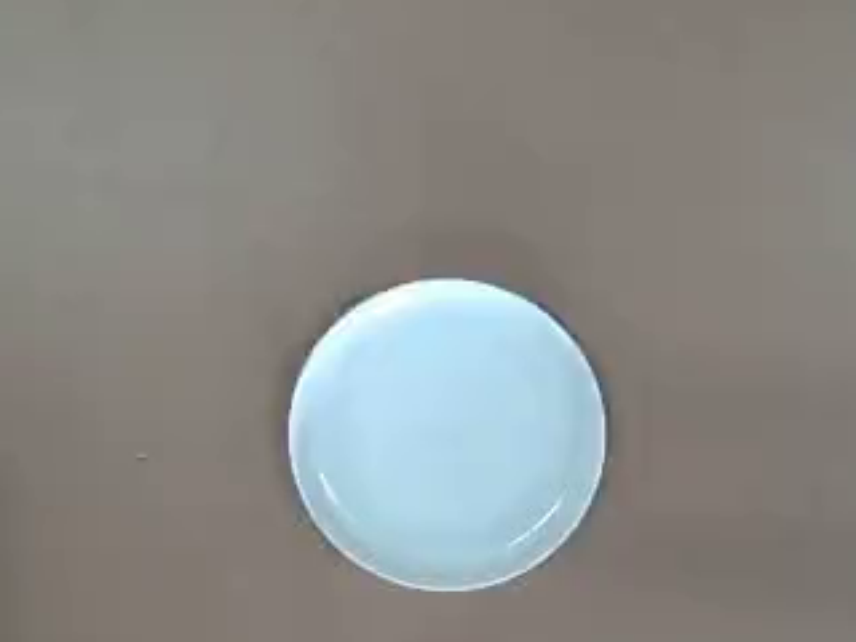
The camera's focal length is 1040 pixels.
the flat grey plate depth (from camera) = 61.8 centimetres
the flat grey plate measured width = 18.9 centimetres
